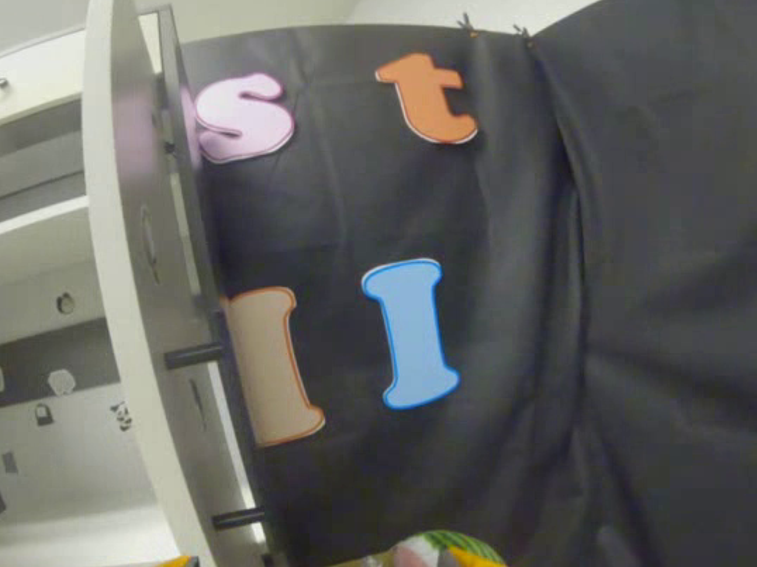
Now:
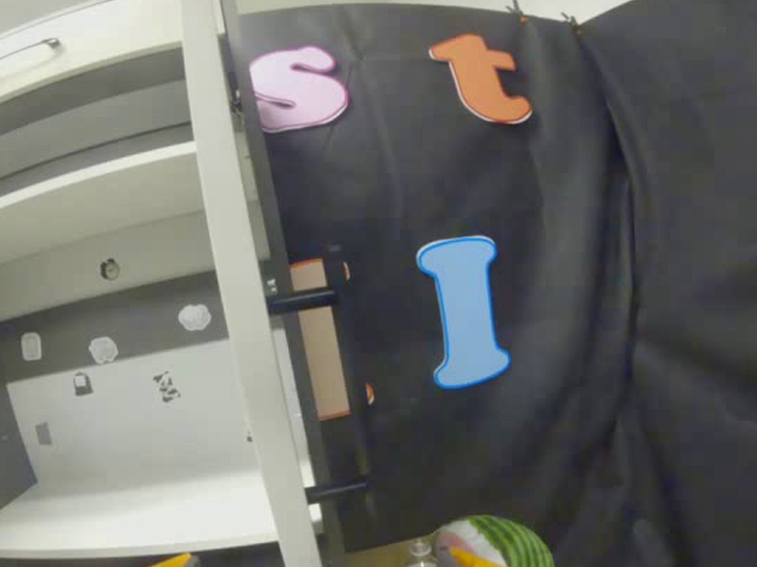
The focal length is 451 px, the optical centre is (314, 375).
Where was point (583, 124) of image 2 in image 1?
[531, 139]
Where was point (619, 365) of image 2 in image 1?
[572, 378]
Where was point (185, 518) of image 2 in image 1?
[141, 540]
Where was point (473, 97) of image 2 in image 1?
[418, 118]
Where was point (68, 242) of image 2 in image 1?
[25, 276]
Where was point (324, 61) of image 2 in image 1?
[271, 88]
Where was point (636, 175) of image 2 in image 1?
[585, 188]
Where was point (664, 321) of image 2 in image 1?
[616, 332]
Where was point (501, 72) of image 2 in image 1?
[448, 91]
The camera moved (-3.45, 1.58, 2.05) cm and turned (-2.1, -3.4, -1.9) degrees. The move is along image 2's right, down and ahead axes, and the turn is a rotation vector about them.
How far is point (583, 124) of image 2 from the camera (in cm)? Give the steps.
Same point in image 1: (531, 139)
Lens distortion: too large to triangulate
Estimated depth ≈ 58.9 cm
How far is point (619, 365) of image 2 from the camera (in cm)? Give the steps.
Same point in image 1: (572, 378)
Lens distortion: too large to triangulate
Estimated depth ≈ 67.5 cm
